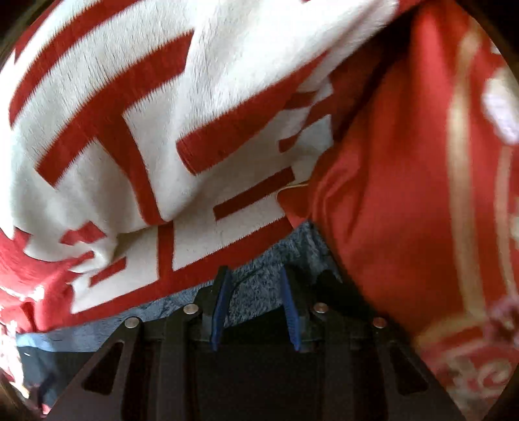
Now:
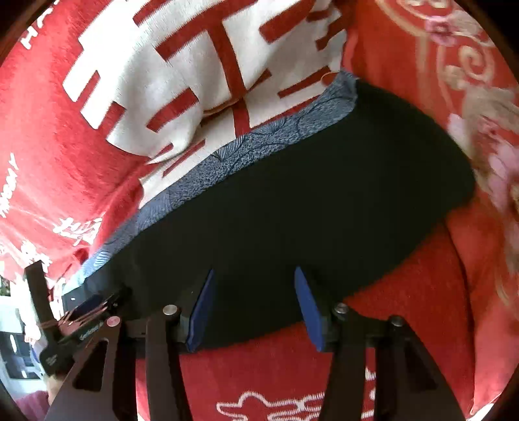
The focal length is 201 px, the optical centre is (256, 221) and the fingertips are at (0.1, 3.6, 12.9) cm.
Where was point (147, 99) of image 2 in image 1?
[48, 223]
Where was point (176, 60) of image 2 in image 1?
[65, 186]
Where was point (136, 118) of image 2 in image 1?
[44, 239]
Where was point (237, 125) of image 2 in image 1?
[160, 257]
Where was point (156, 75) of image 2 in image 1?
[48, 200]
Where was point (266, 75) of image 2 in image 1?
[198, 199]
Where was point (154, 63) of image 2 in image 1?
[42, 188]
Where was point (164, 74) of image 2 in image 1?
[57, 200]
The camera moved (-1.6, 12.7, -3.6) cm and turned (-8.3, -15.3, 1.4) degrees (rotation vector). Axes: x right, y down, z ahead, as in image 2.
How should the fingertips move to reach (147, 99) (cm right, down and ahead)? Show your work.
In image 1: (48, 223)
Lens distortion: too large to triangulate
Depth ≈ 17.2 cm
Right of the camera ≈ -12.4 cm
Down from the camera ≈ -13.8 cm
Offset = (right, down, depth) − fingertips = (-12.4, -13.8, 17.2) − (0.1, 3.6, 12.9) = (-12.5, -17.4, 4.3) cm
Would the fingertips close on that exact spot? no
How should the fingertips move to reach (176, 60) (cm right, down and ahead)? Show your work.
In image 1: (65, 186)
Lens distortion: too large to triangulate
Depth ≈ 14.0 cm
Right of the camera ≈ -8.0 cm
Down from the camera ≈ -16.1 cm
Offset = (right, down, depth) − fingertips = (-8.0, -16.1, 14.0) − (0.1, 3.6, 12.9) = (-8.1, -19.7, 1.1) cm
Would the fingertips close on that exact spot? no
